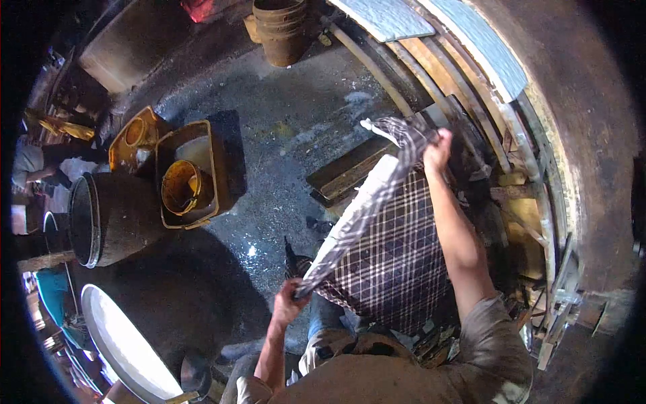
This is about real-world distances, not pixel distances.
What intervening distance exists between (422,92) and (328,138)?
87.4 centimetres

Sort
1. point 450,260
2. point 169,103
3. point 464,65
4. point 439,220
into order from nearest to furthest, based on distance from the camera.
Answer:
1. point 450,260
2. point 439,220
3. point 464,65
4. point 169,103

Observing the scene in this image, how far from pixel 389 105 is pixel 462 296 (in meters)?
1.362

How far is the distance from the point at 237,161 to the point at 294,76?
28.17 inches

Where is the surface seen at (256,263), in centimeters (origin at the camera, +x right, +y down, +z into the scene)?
(-46.7, 37.3, 121.9)

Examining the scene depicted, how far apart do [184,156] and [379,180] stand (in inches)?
45.90

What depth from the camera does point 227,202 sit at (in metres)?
1.209

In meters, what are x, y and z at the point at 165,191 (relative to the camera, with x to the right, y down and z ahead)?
(-0.860, -0.068, 0.826)

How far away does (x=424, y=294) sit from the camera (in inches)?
25.65

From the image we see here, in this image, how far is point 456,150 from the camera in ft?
3.463

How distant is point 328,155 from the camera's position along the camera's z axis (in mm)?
1280

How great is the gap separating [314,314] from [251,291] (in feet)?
2.326

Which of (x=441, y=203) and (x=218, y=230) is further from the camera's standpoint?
(x=218, y=230)

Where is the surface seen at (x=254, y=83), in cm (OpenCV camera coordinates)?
(-53.2, -84.9, 121.1)

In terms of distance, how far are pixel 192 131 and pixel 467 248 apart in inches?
58.59

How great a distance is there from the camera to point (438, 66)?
1.043 metres

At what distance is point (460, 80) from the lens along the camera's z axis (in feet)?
2.976

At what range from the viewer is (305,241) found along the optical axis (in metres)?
1.264

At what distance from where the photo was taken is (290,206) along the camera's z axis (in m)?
1.250

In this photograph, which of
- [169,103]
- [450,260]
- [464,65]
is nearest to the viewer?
[450,260]

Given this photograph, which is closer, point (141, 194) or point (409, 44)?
point (141, 194)

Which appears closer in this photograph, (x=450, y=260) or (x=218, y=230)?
(x=450, y=260)

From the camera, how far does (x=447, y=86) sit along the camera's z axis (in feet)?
3.745
